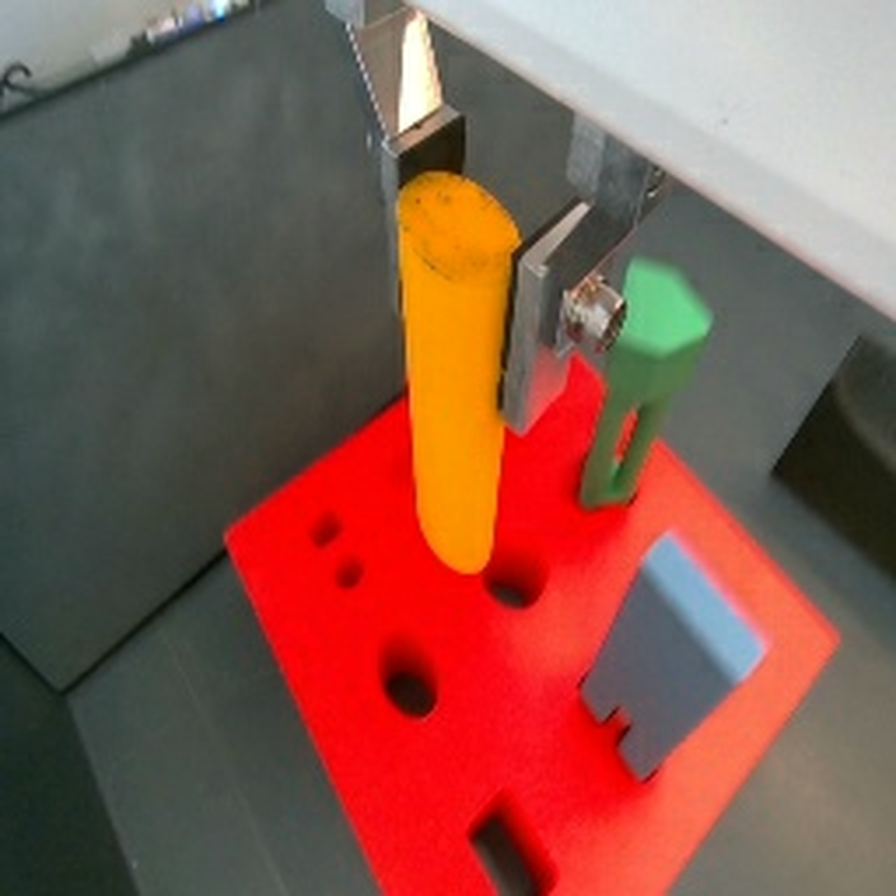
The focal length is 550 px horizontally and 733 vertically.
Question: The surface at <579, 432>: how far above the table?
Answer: 5.0 cm

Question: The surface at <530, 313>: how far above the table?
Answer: 23.5 cm

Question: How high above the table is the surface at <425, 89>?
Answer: 24.6 cm

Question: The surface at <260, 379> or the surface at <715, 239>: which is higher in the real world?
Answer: The surface at <260, 379>

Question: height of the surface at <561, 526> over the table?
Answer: 5.0 cm

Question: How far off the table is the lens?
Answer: 31.2 cm

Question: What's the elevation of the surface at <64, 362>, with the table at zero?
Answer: 9.5 cm

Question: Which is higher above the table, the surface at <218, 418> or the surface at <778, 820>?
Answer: The surface at <218, 418>

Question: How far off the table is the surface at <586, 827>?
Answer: 4.9 cm

